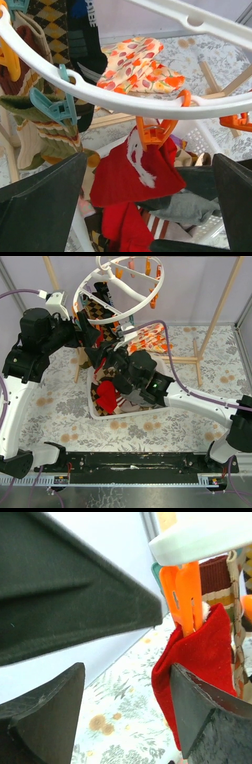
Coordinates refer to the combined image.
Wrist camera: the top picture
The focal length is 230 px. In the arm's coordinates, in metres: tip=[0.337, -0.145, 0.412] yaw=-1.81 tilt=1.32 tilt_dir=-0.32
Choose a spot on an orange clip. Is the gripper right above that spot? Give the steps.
Orange clip: pixel (155, 134)
Spot straight below the gripper: (94, 210)
Error right in the picture ≈ 0.010 m
Error up in the picture ≈ 0.023 m
Picture right, in the arm's axes = (cos(yaw), sin(yaw)) = (cos(-1.81), sin(-1.81)) = (-0.237, -0.972)
Picture up, in the arm's axes = (-sin(yaw), cos(yaw)) = (0.972, -0.237)
Move = error right × picture right + error up × picture up = 0.010 × (-0.237, -0.972) + 0.023 × (0.972, -0.237) = (0.020, -0.015) m
Goal = tip + move = (0.337, -0.145) + (0.020, -0.015) = (0.357, -0.160) m
Distance to move = √(0.020² + (-0.015)²) = 0.025 m
Lined up (within 0.02 m)? 0.025 ≥ 0.02, so no
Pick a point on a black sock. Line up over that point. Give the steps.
Black sock: pixel (86, 36)
Spot straight below the gripper: (94, 210)
Error right in the picture ≈ -0.062 m
Error up in the picture ≈ 0.248 m
Picture right, in the arm's axes = (cos(yaw), sin(yaw)) = (cos(-1.81), sin(-1.81)) = (-0.237, -0.972)
Picture up, in the arm's axes = (-sin(yaw), cos(yaw)) = (0.972, -0.237)
Move = error right × picture right + error up × picture up = -0.062 × (-0.237, -0.972) + 0.248 × (0.972, -0.237) = (0.256, 0.001) m
Goal = tip + move = (0.337, -0.145) + (0.256, 0.001) = (0.593, -0.144) m
Distance to move = √(0.256² + 0.001²) = 0.256 m
Lined up before the move (within 0.02 m)? 0.256 ≥ 0.02, so no
